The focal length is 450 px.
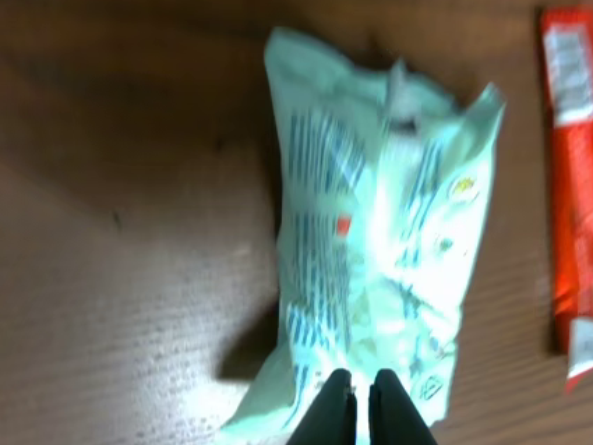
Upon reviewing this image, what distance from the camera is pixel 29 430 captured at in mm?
153

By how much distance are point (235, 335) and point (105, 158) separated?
0.070m

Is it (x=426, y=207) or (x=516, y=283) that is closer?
(x=426, y=207)

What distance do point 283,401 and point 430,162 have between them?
0.083 metres

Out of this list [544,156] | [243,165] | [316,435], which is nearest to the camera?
[316,435]

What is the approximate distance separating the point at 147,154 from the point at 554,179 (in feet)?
0.490

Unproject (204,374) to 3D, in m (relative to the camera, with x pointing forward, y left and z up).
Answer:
(0.160, 0.031, -0.053)

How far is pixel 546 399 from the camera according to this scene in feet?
0.637

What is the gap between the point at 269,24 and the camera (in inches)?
5.61

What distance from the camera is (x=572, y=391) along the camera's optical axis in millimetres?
197

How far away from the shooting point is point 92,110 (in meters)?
0.139

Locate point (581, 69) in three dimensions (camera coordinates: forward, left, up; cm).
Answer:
(15.7, -10.6, 5.8)

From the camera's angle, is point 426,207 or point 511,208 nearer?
point 426,207

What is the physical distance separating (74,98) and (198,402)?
0.343 feet

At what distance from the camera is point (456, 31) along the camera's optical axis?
6.03 inches

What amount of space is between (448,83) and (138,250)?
0.118 m

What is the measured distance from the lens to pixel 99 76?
0.451ft

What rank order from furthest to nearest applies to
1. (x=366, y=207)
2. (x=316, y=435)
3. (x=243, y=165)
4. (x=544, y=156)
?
(x=544, y=156)
(x=243, y=165)
(x=366, y=207)
(x=316, y=435)

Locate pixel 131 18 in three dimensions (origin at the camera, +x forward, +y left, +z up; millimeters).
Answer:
(136, 46, 57)

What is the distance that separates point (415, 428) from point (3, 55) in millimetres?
139

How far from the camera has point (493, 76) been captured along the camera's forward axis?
0.159 meters

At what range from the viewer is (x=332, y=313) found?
13.1cm

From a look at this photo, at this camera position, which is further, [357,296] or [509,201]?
[509,201]
